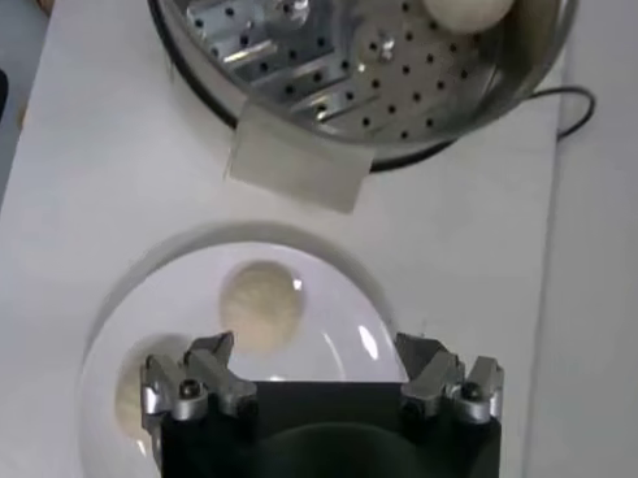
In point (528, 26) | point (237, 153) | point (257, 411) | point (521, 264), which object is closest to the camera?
point (257, 411)

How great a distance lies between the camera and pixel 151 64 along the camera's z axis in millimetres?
433

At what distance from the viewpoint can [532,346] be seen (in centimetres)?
51.4

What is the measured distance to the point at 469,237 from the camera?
0.507 metres

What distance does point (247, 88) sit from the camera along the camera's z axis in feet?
0.779

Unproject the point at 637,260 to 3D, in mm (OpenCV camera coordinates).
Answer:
(389, 26, 544)

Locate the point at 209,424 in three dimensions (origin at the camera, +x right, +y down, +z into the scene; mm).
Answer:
(-36, 61, 139)

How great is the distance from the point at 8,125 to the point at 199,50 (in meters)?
0.855

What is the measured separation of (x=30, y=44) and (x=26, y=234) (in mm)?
721

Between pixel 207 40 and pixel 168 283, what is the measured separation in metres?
0.214

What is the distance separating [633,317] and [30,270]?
0.672 meters

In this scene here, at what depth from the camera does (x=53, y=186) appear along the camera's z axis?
399 millimetres

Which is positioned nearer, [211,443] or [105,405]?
[211,443]

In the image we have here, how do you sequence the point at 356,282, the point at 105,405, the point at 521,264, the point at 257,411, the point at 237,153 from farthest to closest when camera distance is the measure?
the point at 521,264, the point at 356,282, the point at 105,405, the point at 237,153, the point at 257,411

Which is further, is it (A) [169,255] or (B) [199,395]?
(A) [169,255]

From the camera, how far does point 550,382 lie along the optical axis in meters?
0.507

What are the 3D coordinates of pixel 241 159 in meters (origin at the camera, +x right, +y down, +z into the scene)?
(-0.046, -0.047, 0.252)

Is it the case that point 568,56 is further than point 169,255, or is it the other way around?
point 568,56

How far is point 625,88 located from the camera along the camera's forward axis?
550mm

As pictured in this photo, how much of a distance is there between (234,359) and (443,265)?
0.253 metres

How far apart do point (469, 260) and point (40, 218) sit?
453 mm

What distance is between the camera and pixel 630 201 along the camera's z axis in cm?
54.5

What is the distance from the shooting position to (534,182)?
1.759ft
